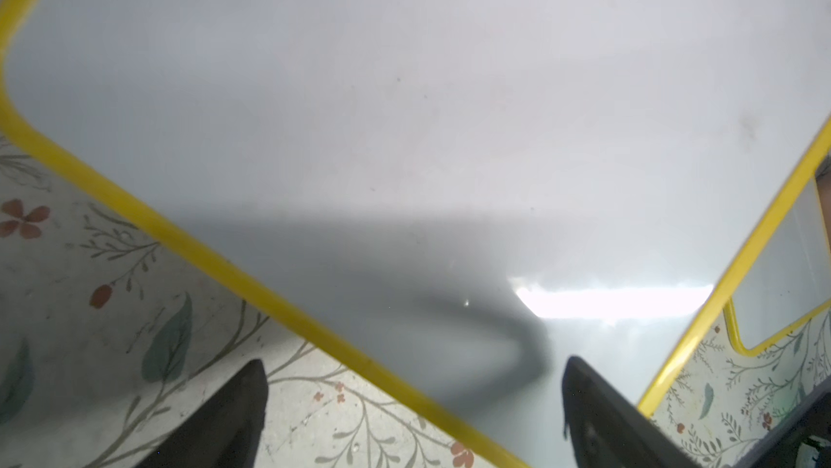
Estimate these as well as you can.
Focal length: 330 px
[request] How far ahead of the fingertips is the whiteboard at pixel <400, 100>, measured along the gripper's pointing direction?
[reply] 3.1 cm
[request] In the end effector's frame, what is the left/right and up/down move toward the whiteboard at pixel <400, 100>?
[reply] left 0.3 cm / up 6.7 cm
